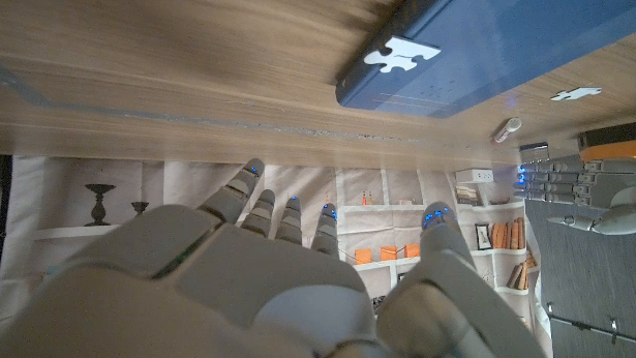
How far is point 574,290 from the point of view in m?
1.445

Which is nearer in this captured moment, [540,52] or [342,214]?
[540,52]

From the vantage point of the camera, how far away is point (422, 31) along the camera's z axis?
0.501 feet

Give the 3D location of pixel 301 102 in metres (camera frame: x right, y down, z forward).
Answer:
(-0.020, -0.086, 0.286)

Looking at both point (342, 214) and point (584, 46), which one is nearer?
point (584, 46)

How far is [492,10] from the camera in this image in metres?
0.141

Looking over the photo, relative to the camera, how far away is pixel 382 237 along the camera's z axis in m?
0.717

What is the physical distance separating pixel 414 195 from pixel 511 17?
706 mm

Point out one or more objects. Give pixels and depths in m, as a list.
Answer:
- blue notebook [503, 36]: 0.163 m

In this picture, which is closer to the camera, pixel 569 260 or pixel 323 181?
pixel 323 181

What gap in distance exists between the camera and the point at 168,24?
0.543 ft

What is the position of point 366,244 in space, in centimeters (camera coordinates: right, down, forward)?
(14.7, 18.3, 69.1)

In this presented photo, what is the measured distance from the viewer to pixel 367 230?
2.299 ft

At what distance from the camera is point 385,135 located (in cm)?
42.4

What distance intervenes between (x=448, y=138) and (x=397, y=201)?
334mm

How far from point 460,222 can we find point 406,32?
0.888 metres

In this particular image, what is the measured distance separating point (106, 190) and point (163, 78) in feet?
1.293

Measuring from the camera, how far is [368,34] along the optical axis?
0.606 feet
